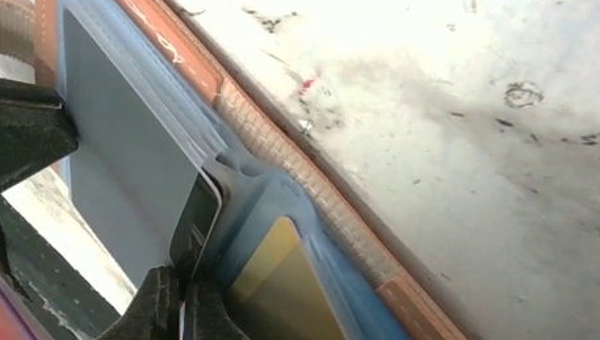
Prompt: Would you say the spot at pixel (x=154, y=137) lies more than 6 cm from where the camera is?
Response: yep

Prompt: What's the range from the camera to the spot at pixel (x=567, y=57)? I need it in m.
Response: 0.065 m

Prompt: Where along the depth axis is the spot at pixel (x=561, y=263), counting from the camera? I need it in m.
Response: 0.077 m

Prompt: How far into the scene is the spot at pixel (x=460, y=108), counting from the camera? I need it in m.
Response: 0.076 m

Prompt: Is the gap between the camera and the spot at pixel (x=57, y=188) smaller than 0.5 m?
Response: yep

